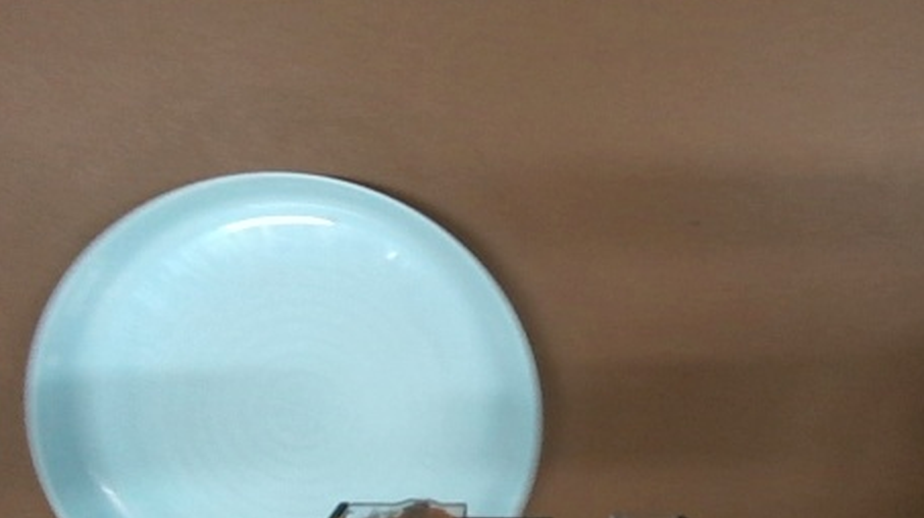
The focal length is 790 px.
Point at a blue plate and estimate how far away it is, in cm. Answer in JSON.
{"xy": [274, 349], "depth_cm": 30.1}
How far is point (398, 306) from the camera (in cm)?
30.2
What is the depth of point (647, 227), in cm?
31.4
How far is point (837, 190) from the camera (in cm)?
31.9
